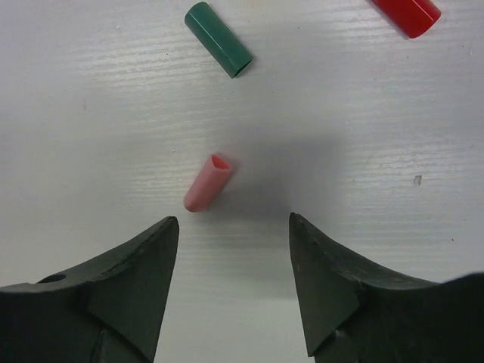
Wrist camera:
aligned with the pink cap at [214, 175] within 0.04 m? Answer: Yep
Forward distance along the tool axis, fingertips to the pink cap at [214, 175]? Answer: 13 mm
